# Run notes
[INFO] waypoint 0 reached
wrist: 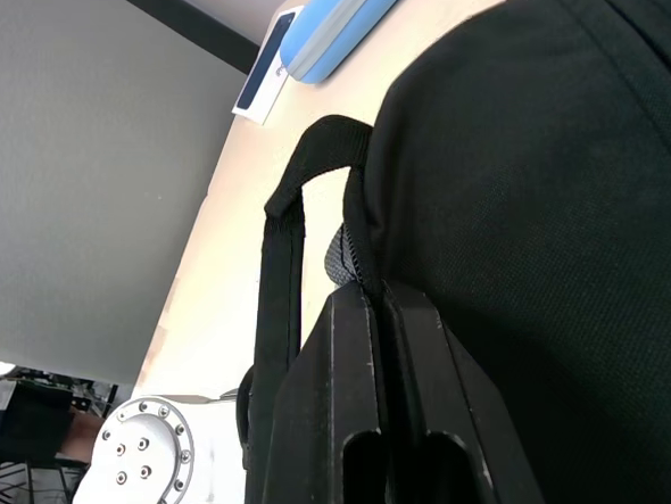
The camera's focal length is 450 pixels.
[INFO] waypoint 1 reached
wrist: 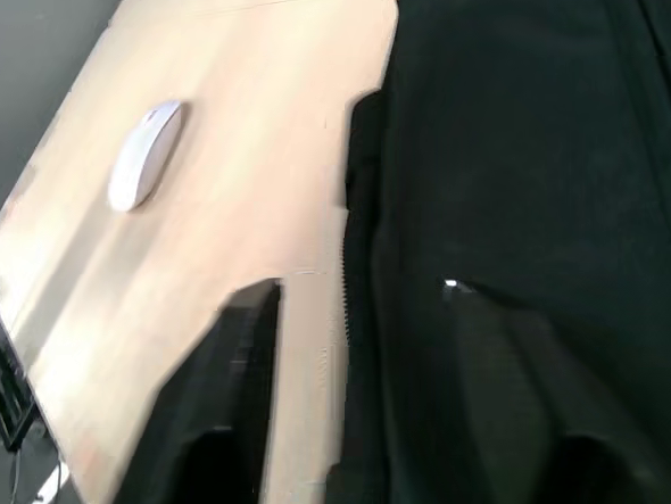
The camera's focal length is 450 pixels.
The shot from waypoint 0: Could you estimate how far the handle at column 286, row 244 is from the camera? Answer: 119 millimetres.
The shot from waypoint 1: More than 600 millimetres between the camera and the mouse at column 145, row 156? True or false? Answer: False.
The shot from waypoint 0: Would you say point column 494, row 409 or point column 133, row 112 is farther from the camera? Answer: Point column 133, row 112.
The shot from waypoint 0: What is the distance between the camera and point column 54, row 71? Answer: 675 millimetres.
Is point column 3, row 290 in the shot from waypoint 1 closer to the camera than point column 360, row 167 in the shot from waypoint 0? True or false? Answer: False.
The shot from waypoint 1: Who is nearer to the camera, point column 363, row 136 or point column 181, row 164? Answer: Point column 363, row 136.
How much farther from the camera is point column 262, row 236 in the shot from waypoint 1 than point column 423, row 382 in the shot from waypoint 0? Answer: 180 millimetres.
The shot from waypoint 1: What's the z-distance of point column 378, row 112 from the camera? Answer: 197 millimetres.
